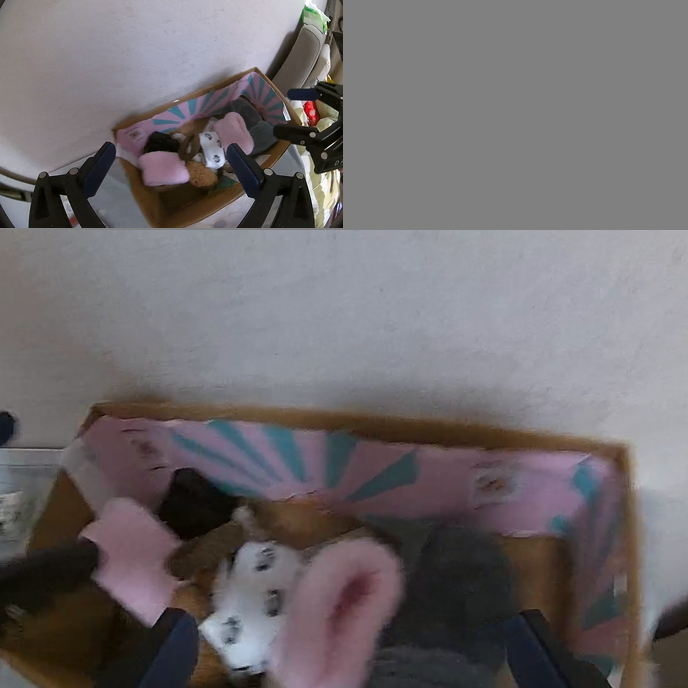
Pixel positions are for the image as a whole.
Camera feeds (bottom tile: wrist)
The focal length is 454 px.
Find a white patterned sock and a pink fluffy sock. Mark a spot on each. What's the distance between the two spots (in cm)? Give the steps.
White patterned sock: pixel (250, 597), depth ≈ 21.6 cm
Pink fluffy sock: pixel (342, 619), depth ≈ 19.9 cm
Difference in the image plane ≈ 4.6 cm
Depth difference = 21.6 - 19.9 = 1.7 cm
Distance = sqrt(difference in the image plane^2 + depth difference^2) = sqrt(4.6^2 + 1.7^2) = 4.9 cm
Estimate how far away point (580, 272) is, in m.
0.126
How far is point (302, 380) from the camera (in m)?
0.216
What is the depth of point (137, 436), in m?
0.261
